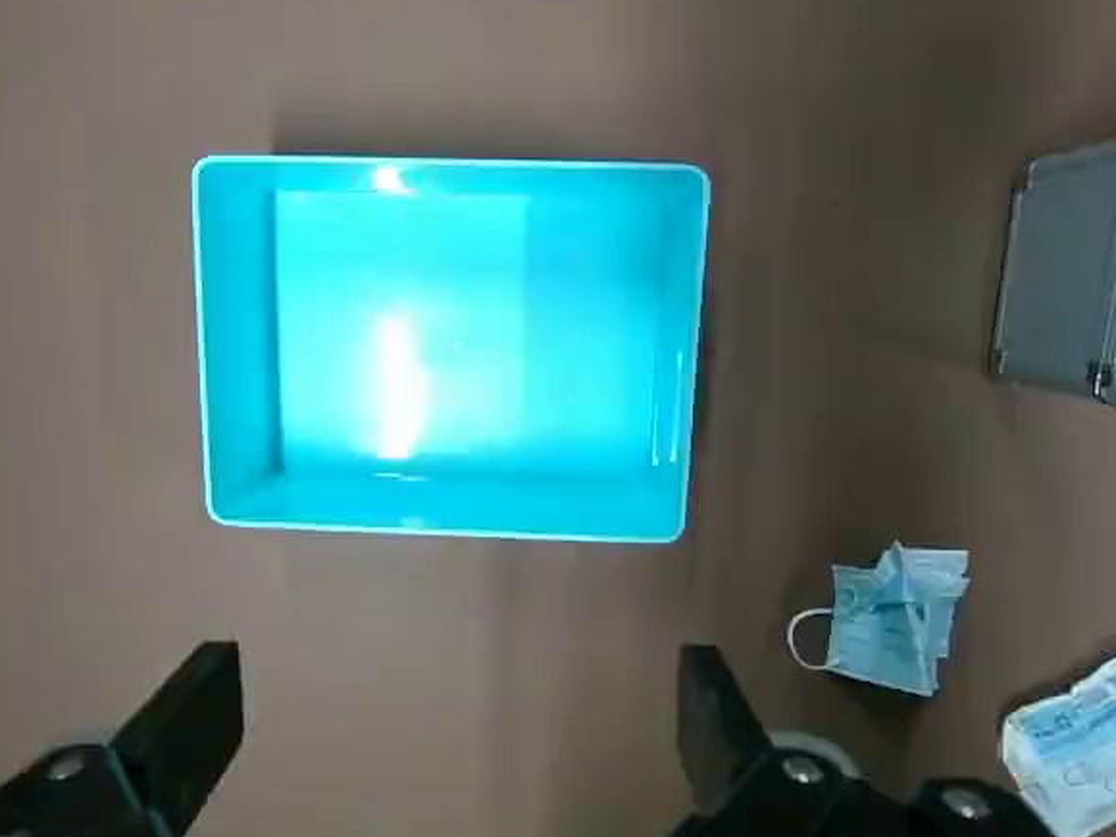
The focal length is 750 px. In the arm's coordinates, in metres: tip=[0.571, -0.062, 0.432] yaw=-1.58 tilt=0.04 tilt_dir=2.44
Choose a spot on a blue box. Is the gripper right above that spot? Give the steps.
Blue box: at (451, 345)
Going straight down, the gripper lands at: (515, 394)
Error right in the image ≈ -0.049 m
Error up in the image ≈ 0.039 m
Image right, in the arm's axes = (cos(yaw), sin(yaw)) = (cos(-1.58), sin(-1.58)) = (-0.009, -1.000)
Image up, in the arm's axes = (-sin(yaw), cos(yaw)) = (1.000, -0.009)
Move = error right × image right + error up × image up = -0.049 × (-0.009, -1.000) + 0.039 × (1.000, -0.009) = (0.039, 0.049) m
Target = tip + move = (0.571, -0.062) + (0.039, 0.049) = (0.610, -0.013) m
Length of the move = √(0.039² + 0.049²) = 0.063 m
Lined up (within 0.02 m)? 0.063 ≥ 0.02, so no
